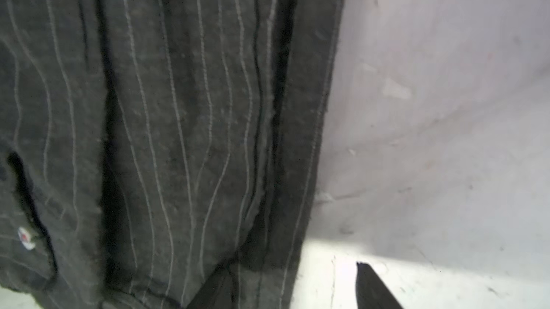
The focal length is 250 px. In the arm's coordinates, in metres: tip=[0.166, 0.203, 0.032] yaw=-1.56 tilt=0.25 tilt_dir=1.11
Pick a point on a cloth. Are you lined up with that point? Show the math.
Cloth: pixel (138, 48)
Going straight down, the gripper lands at: (293, 257)
Offset right in the image ≈ -0.045 m
Offset up in the image ≈ 0.077 m
Image right, in the arm's axes = (cos(yaw), sin(yaw)) = (cos(-1.56), sin(-1.56)) = (0.011, -1.000)
Image up, in the arm's axes = (-sin(yaw), cos(yaw)) = (1.000, 0.011)
Move = offset right · image right + offset up · image up = -0.045 · (0.011, -1.000) + 0.077 · (1.000, 0.011) = (0.077, 0.046) m
New position = tip + move = (0.166, 0.203) + (0.077, 0.046) = (0.243, 0.249) m
Length of the move = √(0.077² + 0.046²) = 0.090 m
Lined up (within 0.02 m)? 0.090 ≥ 0.02, so no
